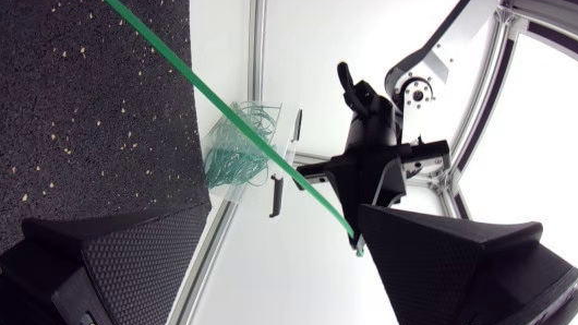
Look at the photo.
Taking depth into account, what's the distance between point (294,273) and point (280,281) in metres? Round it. 0.05
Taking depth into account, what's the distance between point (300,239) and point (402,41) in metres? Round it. 0.65
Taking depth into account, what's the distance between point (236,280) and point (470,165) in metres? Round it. 0.86
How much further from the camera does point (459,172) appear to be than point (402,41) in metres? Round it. 0.16
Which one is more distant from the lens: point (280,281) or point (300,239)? point (300,239)
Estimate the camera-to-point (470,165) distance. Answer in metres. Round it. 0.74
